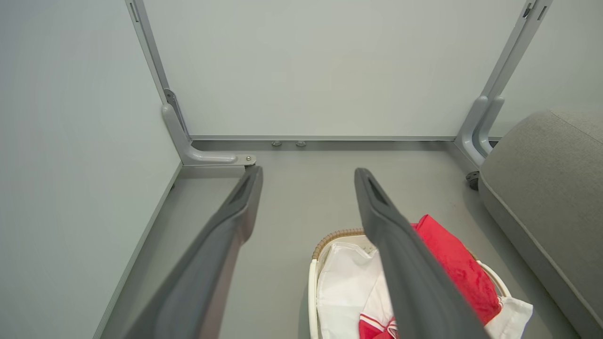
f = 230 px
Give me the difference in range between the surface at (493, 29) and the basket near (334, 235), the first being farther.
~0.178 m
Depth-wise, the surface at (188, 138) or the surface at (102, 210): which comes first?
the surface at (102, 210)
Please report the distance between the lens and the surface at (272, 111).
~0.713 m
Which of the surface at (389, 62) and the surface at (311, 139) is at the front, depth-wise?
the surface at (389, 62)
